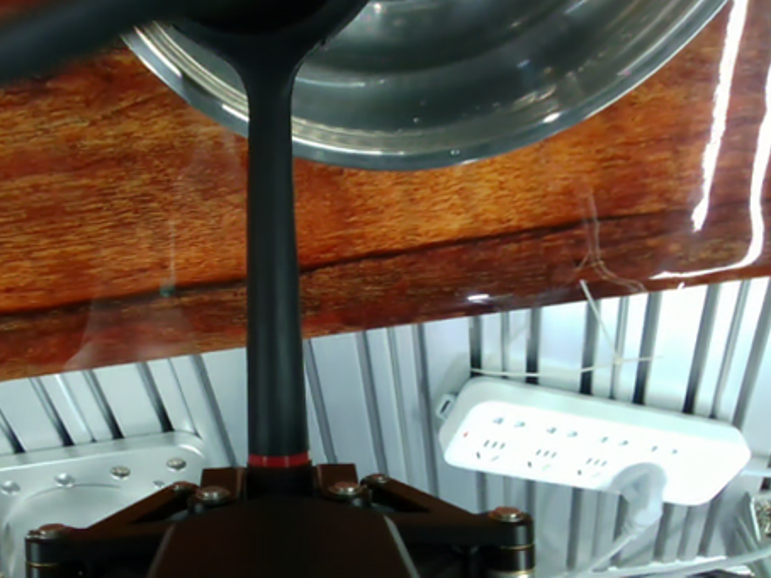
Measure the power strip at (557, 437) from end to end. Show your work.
True size: about 24.4 cm
Edges: (446, 417), (740, 470)
Apparent size = sqrt((740 - 446)^2 + (470 - 417)^2) = 299 px
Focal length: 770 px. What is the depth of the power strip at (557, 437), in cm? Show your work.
Depth = focal length * true size / apparent size = 770 * 24.4 / 299 = 62.8 cm
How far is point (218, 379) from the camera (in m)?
0.57
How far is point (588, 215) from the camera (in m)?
0.49
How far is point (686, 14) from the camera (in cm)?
31.2
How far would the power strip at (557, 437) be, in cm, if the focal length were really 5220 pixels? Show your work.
Depth = focal length * true size / apparent size = 5220 * 24.4 / 299 = 426.0 cm
